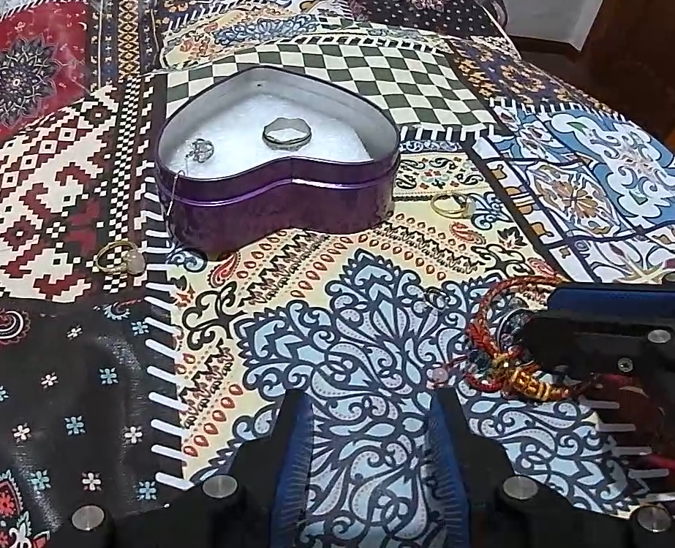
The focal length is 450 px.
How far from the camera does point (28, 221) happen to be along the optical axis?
180 mm

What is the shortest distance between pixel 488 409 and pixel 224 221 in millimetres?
114

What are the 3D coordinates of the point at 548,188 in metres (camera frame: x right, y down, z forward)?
(0.117, -0.049, 0.229)

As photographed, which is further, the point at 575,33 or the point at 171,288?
the point at 575,33

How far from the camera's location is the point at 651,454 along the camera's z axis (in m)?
0.110

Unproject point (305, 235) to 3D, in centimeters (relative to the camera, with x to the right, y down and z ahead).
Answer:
(-1.3, -1.6, 18.4)

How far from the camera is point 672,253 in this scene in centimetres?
19.9

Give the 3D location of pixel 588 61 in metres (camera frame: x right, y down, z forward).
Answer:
(1.191, -1.057, 1.757)

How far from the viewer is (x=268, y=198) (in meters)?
0.166

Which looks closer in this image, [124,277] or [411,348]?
[411,348]

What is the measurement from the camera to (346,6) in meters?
0.549

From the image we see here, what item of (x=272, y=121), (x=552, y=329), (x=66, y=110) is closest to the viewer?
(x=552, y=329)

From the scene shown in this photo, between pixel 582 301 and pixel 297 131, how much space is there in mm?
138

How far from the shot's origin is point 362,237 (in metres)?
0.188

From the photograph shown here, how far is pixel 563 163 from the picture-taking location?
25.9 centimetres

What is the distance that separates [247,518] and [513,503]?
5.0 cm

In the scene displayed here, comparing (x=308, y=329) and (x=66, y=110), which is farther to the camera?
(x=66, y=110)

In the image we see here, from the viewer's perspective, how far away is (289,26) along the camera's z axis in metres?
0.408

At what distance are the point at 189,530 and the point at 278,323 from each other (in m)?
0.087

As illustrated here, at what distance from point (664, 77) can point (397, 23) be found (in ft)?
5.160

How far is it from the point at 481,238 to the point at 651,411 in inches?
4.32

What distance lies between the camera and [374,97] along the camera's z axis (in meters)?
0.268

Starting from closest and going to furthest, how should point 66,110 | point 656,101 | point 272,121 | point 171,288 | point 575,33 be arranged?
point 171,288 < point 272,121 < point 66,110 < point 656,101 < point 575,33
